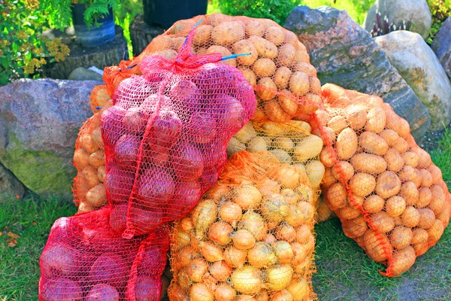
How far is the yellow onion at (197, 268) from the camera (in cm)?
239.3
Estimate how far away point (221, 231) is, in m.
2.377
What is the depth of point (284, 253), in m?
2.398
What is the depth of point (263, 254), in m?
2.365
